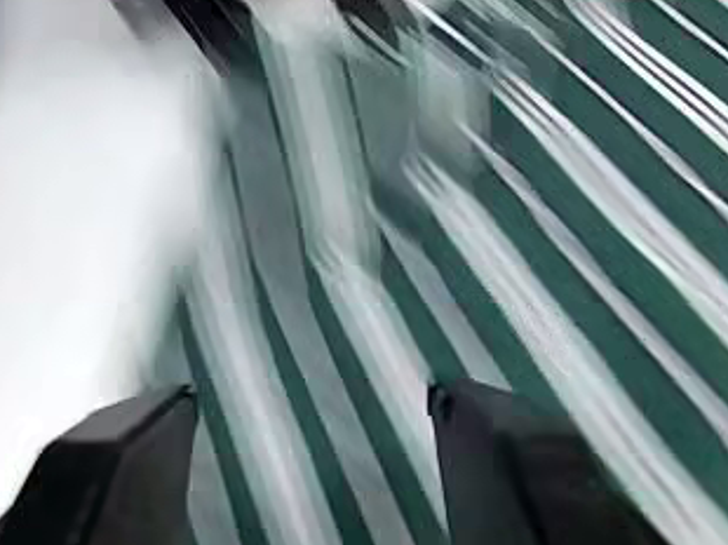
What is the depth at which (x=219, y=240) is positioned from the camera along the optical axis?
21.4 cm

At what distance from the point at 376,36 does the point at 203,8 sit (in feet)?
0.21

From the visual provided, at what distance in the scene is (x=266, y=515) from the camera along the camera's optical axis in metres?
0.17

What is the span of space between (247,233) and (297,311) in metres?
0.03

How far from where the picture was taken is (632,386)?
0.16 meters

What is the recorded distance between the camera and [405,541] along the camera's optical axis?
0.506 ft

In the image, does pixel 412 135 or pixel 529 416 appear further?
pixel 412 135

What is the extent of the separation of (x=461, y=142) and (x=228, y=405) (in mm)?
104

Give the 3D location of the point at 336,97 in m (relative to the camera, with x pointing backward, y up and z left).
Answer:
(-0.237, 0.057, 0.009)

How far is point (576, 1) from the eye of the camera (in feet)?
0.79

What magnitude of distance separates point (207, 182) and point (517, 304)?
10.6 cm

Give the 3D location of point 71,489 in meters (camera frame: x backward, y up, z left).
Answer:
(-0.066, -0.021, 0.028)

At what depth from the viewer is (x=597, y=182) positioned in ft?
0.66

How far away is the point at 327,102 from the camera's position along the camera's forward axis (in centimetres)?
23.7

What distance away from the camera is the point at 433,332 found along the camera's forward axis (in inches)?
7.21

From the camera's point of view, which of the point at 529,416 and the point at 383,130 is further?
the point at 383,130

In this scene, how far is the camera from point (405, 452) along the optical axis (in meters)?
0.17

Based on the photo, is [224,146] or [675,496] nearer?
[675,496]

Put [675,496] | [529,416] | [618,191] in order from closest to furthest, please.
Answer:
[529,416] → [675,496] → [618,191]

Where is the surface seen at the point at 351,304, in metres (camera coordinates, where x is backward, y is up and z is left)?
(-0.194, -0.009, 0.004)

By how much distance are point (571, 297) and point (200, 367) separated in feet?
0.33

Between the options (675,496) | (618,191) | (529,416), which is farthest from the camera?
(618,191)
